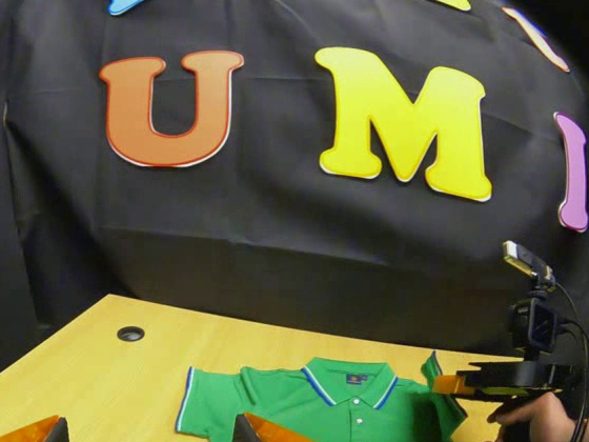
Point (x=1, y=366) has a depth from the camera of 501 millimeters.
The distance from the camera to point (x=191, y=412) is 347 millimeters.
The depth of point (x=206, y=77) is 579 millimeters.
